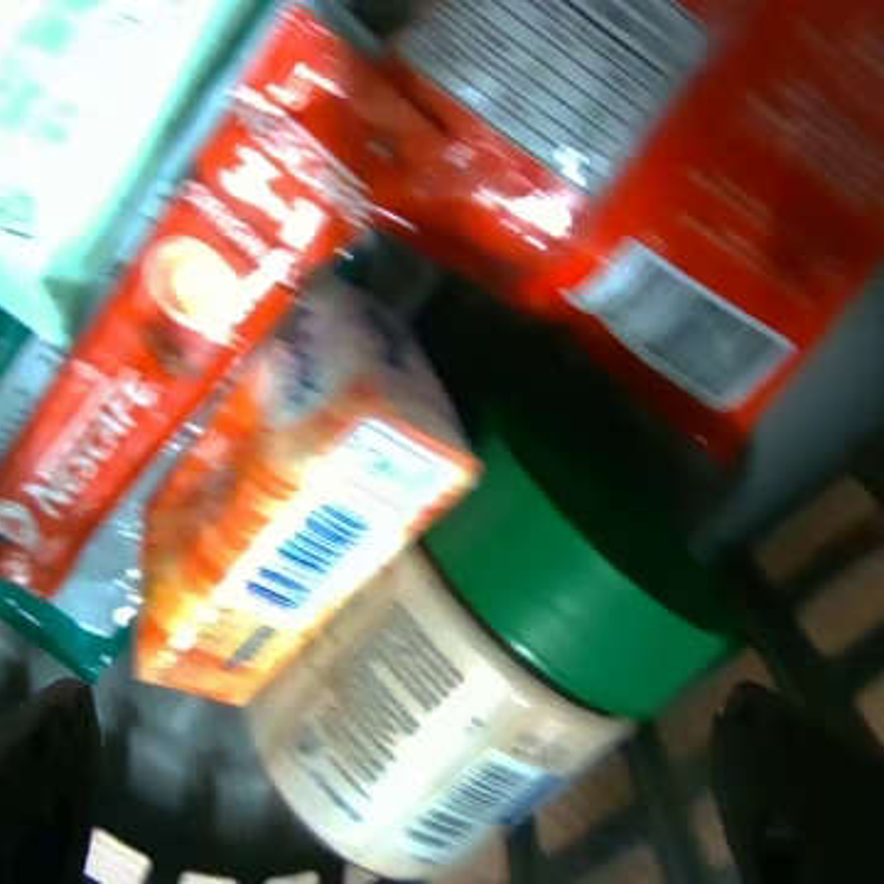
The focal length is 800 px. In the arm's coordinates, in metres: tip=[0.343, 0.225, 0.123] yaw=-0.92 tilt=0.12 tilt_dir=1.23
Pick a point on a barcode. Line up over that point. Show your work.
Barcode: at (696, 340)
Spot straight below the gripper: (411, 543)
Gap right in the image: about 0.053 m
Gap up in the image: about 0.030 m
Image right, in the arm's axes = (cos(yaw), sin(yaw)) = (cos(-0.92), sin(-0.92)) = (0.606, -0.796)
Image up, in the arm's axes = (-sin(yaw), cos(yaw)) = (0.796, 0.606)
Move = gap right * image right + gap up * image up = 0.053 * (0.606, -0.796) + 0.030 * (0.796, 0.606) = (0.056, -0.024) m
Target = tip + move = (0.343, 0.225) + (0.056, -0.024) = (0.399, 0.201) m
Length of the move = sqrt(0.056^2 + (-0.024)^2) = 0.061 m
Lined up to begin with (within 0.02 m)? 0.061 >= 0.02, so no
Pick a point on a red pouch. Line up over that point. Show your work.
Red pouch: at (313, 146)
Spot straight below the gripper: (411, 543)
Gap right in the image: about -0.020 m
Gap up in the image: about 0.065 m
Image right, in the arm's axes = (cos(yaw), sin(yaw)) = (cos(-0.92), sin(-0.92)) = (0.606, -0.796)
Image up, in the arm's axes = (-sin(yaw), cos(yaw)) = (0.796, 0.606)
Move = gap right * image right + gap up * image up = -0.020 * (0.606, -0.796) + 0.065 * (0.796, 0.606) = (0.040, 0.055) m
Target = tip + move = (0.343, 0.225) + (0.040, 0.055) = (0.383, 0.280) m
Length of the move = sqrt(0.040^2 + 0.055^2) = 0.068 m
Lined up to begin with (within 0.02 m)? 0.068 >= 0.02, so no
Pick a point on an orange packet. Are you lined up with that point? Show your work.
Orange packet: at (330, 465)
Spot straight below the gripper: (411, 543)
Gap right in the image: about -0.013 m
Gap up in the image: about 0.015 m
Image right, in the arm's axes = (cos(yaw), sin(yaw)) = (cos(-0.92), sin(-0.92)) = (0.606, -0.796)
Image up, in the arm's axes = (-sin(yaw), cos(yaw)) = (0.796, 0.606)
Move = gap right * image right + gap up * image up = -0.013 * (0.606, -0.796) + 0.015 * (0.796, 0.606) = (0.004, 0.019) m
Target = tip + move = (0.343, 0.225) + (0.004, 0.019) = (0.347, 0.244) m
Length of the move = sqrt(0.004^2 + 0.019^2) = 0.019 m
Lined up (within 0.02 m)? 0.019 < 0.02, so yes
